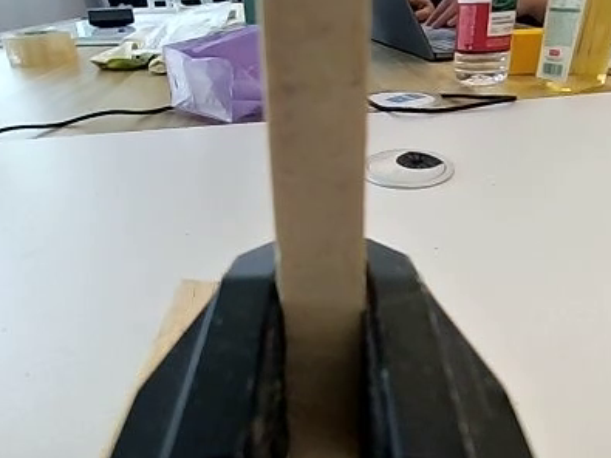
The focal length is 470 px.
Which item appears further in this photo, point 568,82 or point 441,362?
point 568,82

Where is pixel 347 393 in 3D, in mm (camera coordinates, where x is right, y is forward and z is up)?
(7, 75, -26)

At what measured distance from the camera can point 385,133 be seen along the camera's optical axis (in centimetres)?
43.3

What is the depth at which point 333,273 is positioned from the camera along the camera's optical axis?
6.7 centimetres

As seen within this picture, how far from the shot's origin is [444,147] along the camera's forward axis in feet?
1.299

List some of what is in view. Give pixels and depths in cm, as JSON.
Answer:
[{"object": "short crossbar", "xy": [313, 112], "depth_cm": 6.1}]

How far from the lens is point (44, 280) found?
26.3cm

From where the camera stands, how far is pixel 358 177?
0.207ft

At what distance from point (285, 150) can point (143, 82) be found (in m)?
0.712

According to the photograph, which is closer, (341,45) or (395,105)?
(341,45)

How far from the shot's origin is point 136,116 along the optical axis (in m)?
0.551

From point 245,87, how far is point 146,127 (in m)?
0.118

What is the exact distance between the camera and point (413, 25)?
0.736 meters

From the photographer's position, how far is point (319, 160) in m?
0.063

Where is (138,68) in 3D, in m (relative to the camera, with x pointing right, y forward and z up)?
(-0.280, 0.779, 0.269)

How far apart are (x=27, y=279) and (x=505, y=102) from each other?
18.37 inches

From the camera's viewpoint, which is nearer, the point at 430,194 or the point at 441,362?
the point at 441,362

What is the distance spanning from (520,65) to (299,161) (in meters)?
0.646
